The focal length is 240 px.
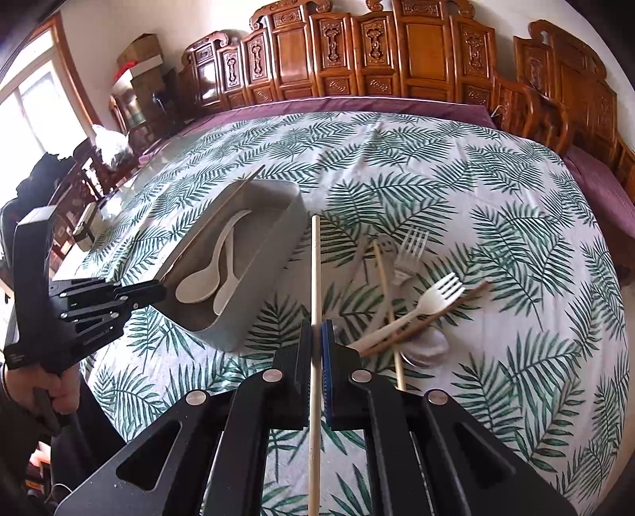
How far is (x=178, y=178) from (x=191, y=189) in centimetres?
11.3

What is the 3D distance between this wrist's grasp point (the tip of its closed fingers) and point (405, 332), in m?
0.109

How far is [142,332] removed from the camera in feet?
0.865

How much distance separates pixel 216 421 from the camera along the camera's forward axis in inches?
2.55

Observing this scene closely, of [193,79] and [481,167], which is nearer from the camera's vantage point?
[481,167]

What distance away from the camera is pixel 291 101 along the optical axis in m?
1.094

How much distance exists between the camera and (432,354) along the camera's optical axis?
0.191m

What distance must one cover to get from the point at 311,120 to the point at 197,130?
42.29 inches

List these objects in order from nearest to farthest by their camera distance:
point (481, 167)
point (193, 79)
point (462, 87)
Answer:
point (481, 167) → point (462, 87) → point (193, 79)

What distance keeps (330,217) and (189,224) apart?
0.812 feet

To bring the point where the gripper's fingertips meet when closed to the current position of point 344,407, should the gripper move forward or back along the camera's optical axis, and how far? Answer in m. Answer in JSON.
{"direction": "back", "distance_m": 0.059}

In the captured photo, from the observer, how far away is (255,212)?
34.4 cm

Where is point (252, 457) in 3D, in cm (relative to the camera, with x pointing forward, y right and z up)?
(4.6, -1.6, -4.7)

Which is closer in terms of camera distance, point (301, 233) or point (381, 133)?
point (301, 233)

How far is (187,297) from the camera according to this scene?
0.252 meters

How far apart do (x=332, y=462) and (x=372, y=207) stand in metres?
0.294

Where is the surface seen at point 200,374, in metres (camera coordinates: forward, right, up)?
(0.219, -0.122, -0.111)

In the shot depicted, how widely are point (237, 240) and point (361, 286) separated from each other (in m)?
0.179

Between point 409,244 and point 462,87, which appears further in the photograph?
point 462,87

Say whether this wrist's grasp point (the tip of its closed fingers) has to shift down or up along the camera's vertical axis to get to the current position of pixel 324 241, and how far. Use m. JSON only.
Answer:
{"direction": "up", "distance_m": 0.069}

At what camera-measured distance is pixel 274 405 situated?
70 mm

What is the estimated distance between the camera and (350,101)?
0.930m

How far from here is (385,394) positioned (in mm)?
70

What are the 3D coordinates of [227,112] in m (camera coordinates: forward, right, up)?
(1.289, -0.582, 1.020)

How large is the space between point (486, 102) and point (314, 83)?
0.888m

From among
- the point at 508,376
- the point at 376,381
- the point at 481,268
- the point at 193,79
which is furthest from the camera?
the point at 193,79

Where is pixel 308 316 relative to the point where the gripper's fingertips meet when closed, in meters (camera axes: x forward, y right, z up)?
(0.110, -0.008, -0.011)
